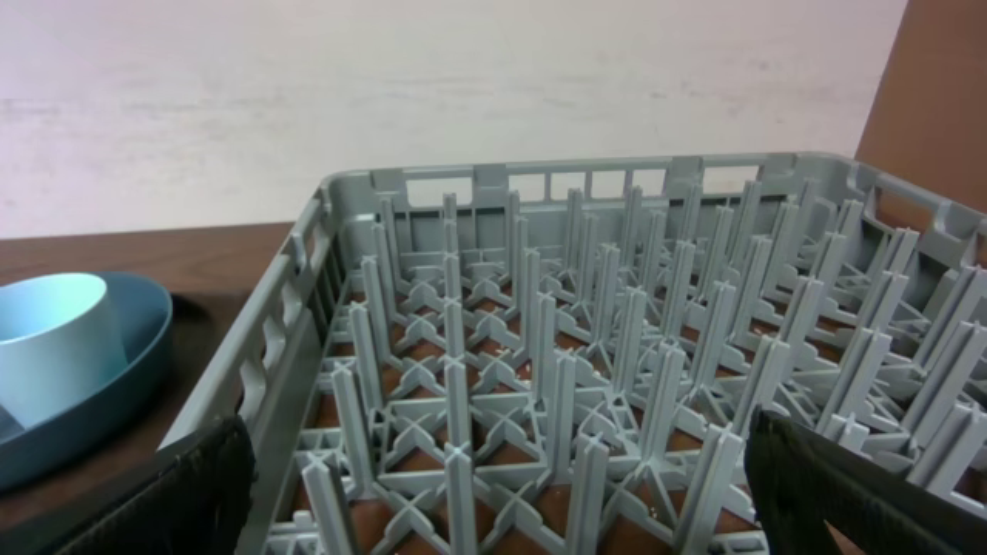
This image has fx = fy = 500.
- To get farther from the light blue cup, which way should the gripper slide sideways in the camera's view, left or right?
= right
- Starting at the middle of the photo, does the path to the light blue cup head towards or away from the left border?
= towards
